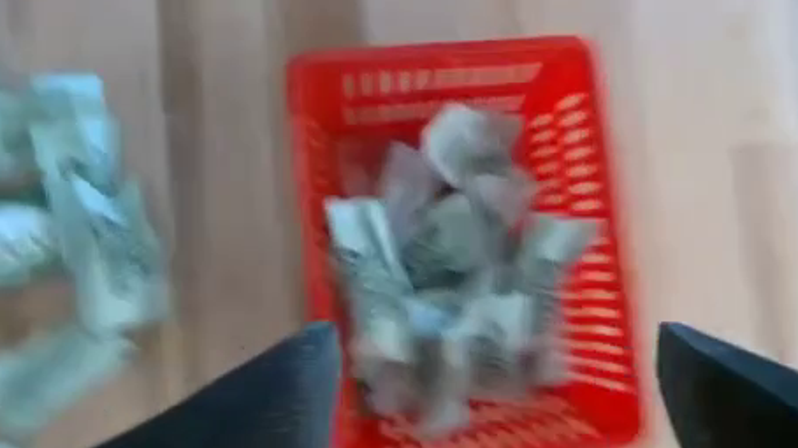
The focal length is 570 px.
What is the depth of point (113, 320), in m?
0.223
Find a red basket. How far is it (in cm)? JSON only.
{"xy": [368, 93], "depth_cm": 22.3}
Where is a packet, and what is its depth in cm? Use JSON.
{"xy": [32, 378], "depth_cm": 21.7}
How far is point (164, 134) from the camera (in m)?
0.237
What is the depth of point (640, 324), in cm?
26.9
